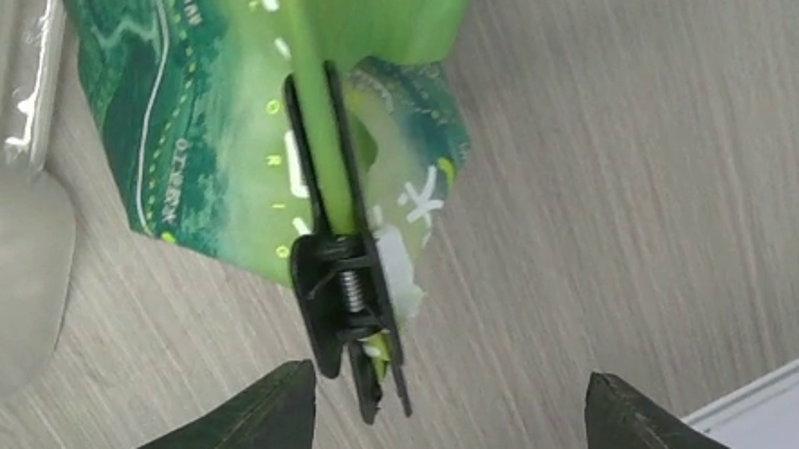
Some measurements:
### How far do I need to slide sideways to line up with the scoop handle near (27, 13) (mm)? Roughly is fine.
Something like 185 millimetres left.

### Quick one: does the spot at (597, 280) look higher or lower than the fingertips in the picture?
In the picture, the spot at (597, 280) appears higher than the fingertips.

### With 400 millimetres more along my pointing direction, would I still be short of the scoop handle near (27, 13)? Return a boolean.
false

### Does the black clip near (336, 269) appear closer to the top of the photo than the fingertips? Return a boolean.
True.

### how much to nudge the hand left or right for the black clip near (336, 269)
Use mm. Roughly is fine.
It's 27 millimetres left.

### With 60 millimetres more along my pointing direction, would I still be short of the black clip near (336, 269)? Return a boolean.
false

